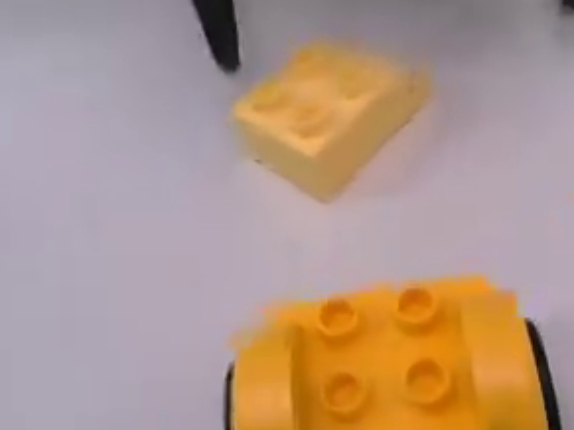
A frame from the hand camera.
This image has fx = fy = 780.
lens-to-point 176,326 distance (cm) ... 19.5
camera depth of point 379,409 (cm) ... 14.6
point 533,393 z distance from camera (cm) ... 13.3
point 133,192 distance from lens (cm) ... 22.6
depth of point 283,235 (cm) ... 20.5
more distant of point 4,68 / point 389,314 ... point 4,68
